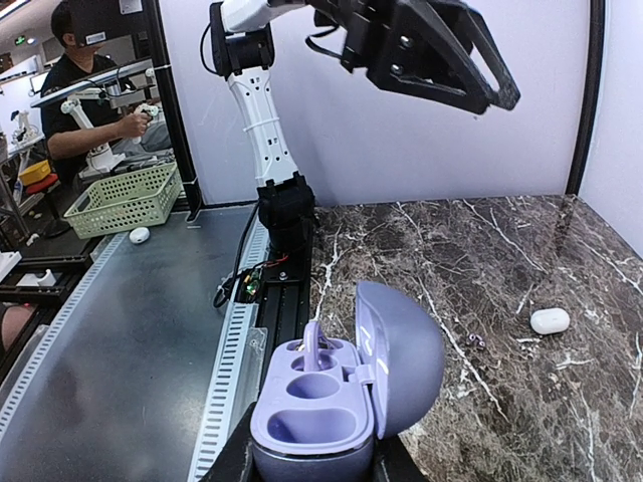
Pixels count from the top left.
### Find the depth of point [429, 255]. (in centimeters)
59.6 centimetres

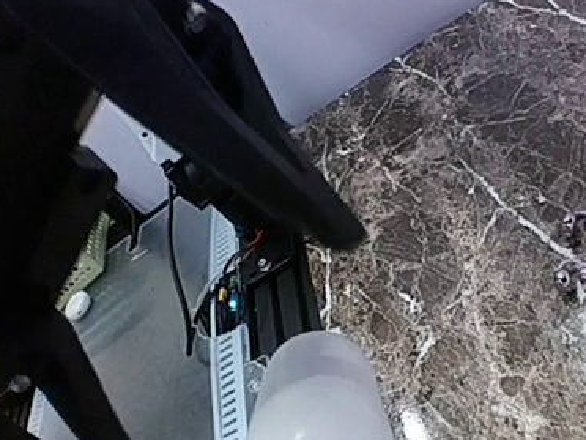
### Find the depth of point [545, 68]. (in centimeters)
49.8 centimetres

